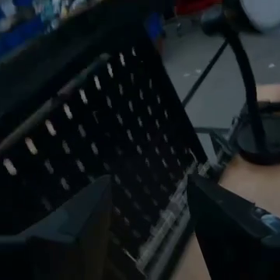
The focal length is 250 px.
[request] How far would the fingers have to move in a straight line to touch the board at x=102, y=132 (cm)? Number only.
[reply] 24
